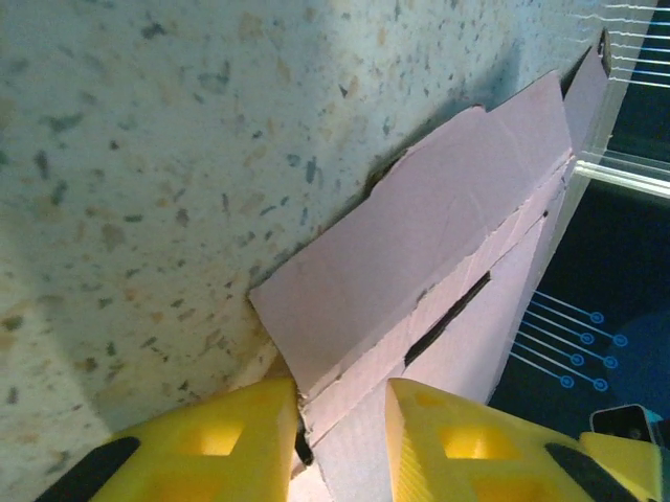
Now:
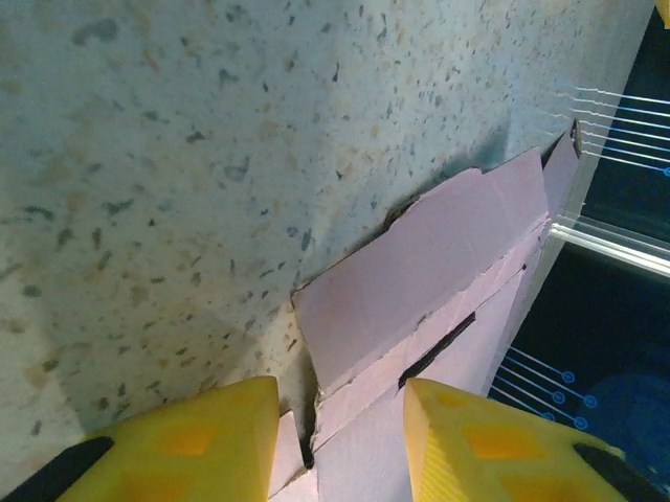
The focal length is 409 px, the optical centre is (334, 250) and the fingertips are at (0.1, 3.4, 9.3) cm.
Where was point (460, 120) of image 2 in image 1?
[479, 28]
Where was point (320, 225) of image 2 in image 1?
[326, 153]
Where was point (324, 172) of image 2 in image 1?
[324, 86]
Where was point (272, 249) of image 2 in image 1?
[271, 181]
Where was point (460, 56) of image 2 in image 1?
out of view
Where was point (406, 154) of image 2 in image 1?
[420, 68]
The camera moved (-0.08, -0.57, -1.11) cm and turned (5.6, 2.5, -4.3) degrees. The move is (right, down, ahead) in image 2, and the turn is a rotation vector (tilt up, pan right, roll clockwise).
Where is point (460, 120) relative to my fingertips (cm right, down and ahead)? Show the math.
In image 1: (479, 28)
Lens distortion: small
Without the rotation = (479, 28) rotated by (-5.6, -2.5, 4.3) degrees = (467, 90)
Parallax in y = 90 - 120 = -30 px
Pixels from centre = 90 - 250 = -160 px
Depth = (focal length * move down - pixels from centre * move ahead) / parallax = (409 * (-0.57) - (-160) * (-1.11)) / (-30) = (-233.13 - 177.6) / (-30) = -410.73 / (-30) = 13.7 cm
Right of the camera = (x - centre x) * depth / focal length = (460 - 334) * 13.7 / 409 = 4.2 cm
Down from the camera = (y - centre y) * depth / focal length = (120 - 250) * 13.7 / 409 = -4.4 cm
Offset = (right, down, depth) - fingertips = (4.2, -4.4, 13.7) - (0.1, 3.4, 9.3) = (4.1, -7.8, 4.4) cm
If I closed now, would that point be between the fingertips? no
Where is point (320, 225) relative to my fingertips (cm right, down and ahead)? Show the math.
In image 1: (326, 153)
Lens distortion: small
Without the rotation = (326, 153) rotated by (-5.6, -2.5, 4.3) degrees = (314, 193)
Parallax in y = 193 - 225 = -32 px
Pixels from centre = 193 - 250 = -57 px
Depth = (focal length * move down - pixels from centre * move ahead) / parallax = (409 * (-0.57) - (-57) * (-1.11)) / (-32) = (-233.13 - 63.27) / (-32) = -296.4 / (-32) = 9.3 cm
Right of the camera = (x - centre x) * depth / focal length = (320 - 334) * 9.3 / 409 = -0.3 cm
Down from the camera = (y - centre y) * depth / focal length = (225 - 250) * 9.3 / 409 = -0.6 cm
Offset = (right, down, depth) - fingertips = (-0.3, -0.6, 9.3) - (0.1, 3.4, 9.3) = (-0.4, -4.0, 0.0) cm
If I closed now, would that point be between the fingertips? no
